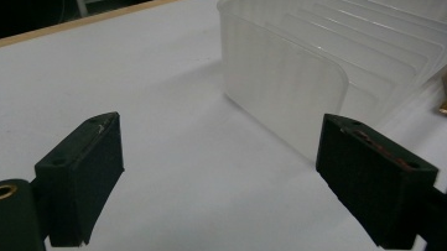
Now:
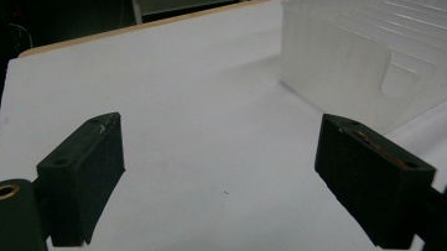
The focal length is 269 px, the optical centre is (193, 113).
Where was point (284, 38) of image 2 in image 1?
[224, 47]
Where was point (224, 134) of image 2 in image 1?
[156, 175]
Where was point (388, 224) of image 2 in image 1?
on the gripper
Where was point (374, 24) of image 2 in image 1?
[325, 20]
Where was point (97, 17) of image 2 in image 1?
[34, 7]
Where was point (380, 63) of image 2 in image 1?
[336, 87]
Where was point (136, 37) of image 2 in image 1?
[56, 42]
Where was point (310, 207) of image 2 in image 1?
out of view
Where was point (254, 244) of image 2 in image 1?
out of view
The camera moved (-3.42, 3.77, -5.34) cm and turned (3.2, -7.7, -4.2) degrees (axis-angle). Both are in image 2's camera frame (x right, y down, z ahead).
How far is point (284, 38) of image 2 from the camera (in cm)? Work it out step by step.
Same point in image 1: (224, 47)
Lens distortion: small
Without the rotation = (224, 47) rotated by (-3.2, 7.7, 4.2) degrees = (265, 65)
Shift in y = 65 - 38 = 27 px
Pixels from centre = 65 - 113 = -48 px
Depth = (focal length * move down - pixels from centre * move ahead) / shift = (269 * 3.77 - (-48) * (-5.34)) / 27 = (1014.13 - 256.32) / 27 = 757.81 / 27 = 28.1 cm
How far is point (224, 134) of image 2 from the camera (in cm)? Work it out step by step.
Same point in image 1: (156, 175)
Lens distortion: small
Without the rotation = (156, 175) rotated by (-3.2, 7.7, 4.2) degrees = (187, 189)
Shift in y = 189 - 134 = 55 px
Pixels from centre = 189 - 113 = 76 px
Depth = (focal length * move down - pixels from centre * move ahead) / shift = (269 * 3.77 - 76 * (-5.34)) / 55 = (1014.13 - (-405.84)) / 55 = 1419.97 / 55 = 25.8 cm
